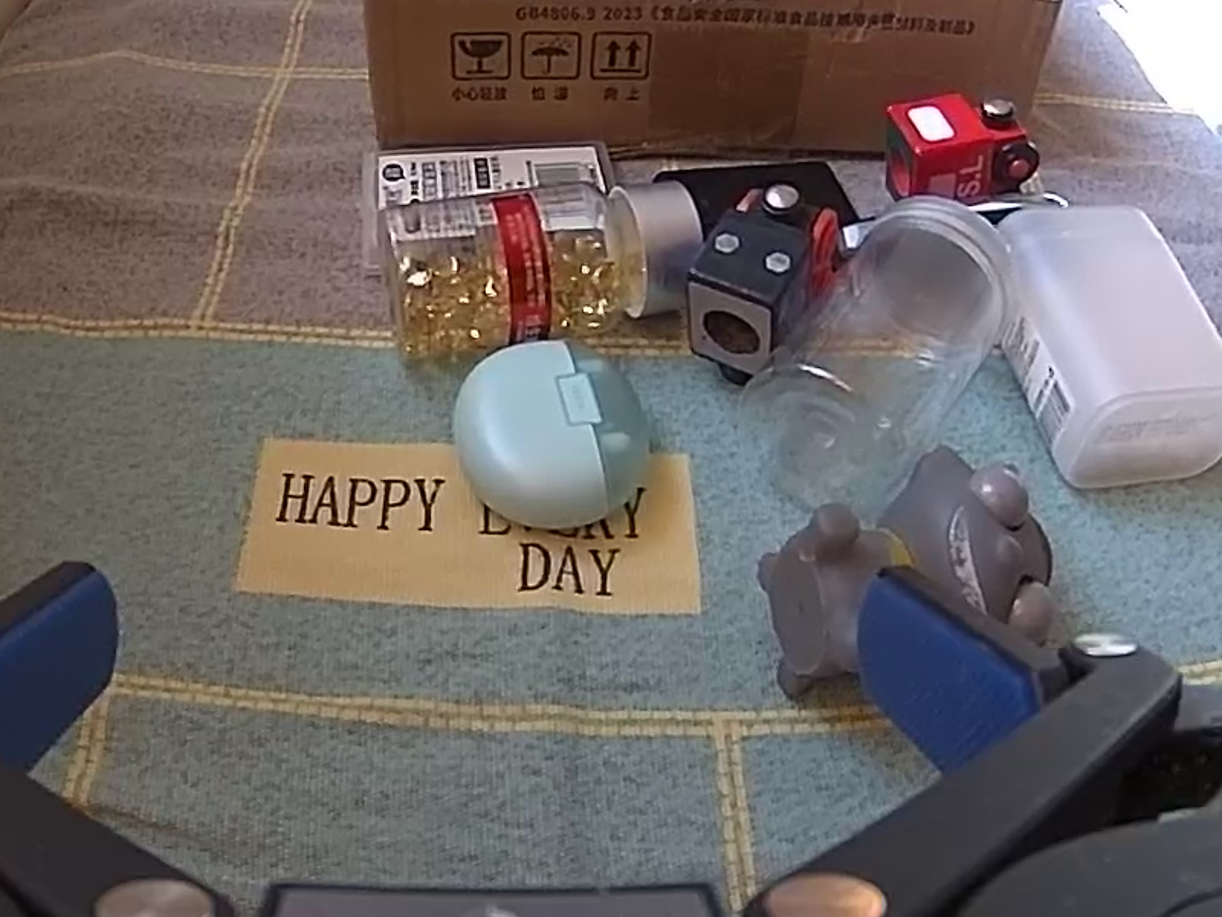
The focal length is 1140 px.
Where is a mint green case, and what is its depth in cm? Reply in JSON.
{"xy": [550, 434], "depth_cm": 29.6}
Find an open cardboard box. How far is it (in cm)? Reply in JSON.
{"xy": [703, 45], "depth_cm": 38.3}
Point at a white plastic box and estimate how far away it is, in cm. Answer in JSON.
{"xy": [1123, 343], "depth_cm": 29.5}
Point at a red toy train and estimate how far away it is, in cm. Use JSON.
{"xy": [958, 152], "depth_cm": 35.1}
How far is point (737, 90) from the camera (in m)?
0.396
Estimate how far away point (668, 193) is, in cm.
33.7
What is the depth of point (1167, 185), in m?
0.414
